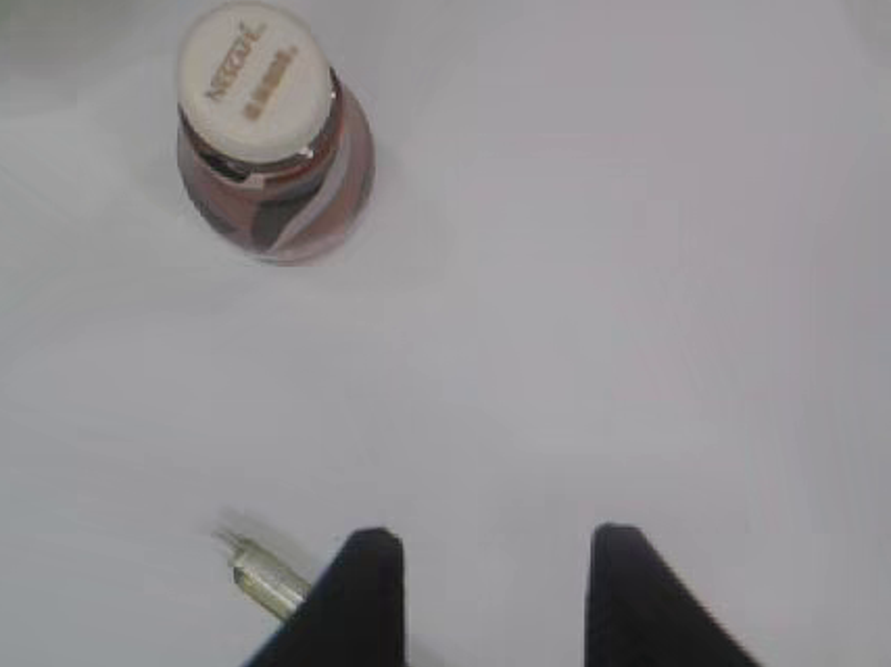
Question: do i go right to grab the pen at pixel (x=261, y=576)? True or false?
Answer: false

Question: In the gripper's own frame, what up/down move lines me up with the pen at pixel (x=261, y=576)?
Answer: 137 millimetres down

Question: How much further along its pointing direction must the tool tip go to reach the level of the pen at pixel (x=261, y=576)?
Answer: 205 millimetres

